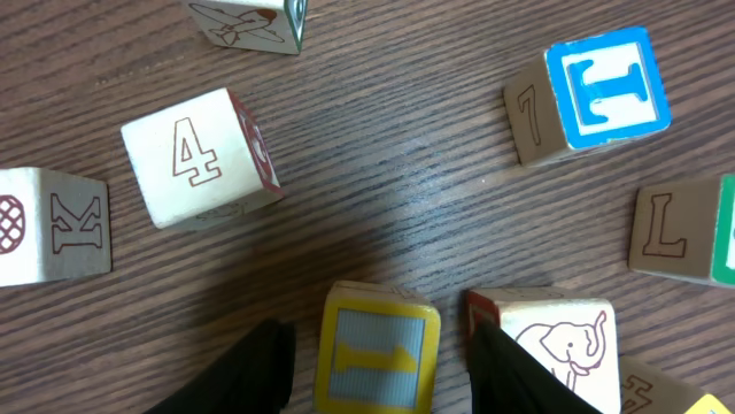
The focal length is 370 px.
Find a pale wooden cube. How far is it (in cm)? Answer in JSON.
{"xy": [54, 211], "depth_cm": 10.0}
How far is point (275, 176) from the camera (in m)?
0.123
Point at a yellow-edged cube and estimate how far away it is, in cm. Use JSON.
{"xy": [381, 322], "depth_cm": 9.3}
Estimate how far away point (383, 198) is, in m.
0.126
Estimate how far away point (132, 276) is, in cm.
12.3
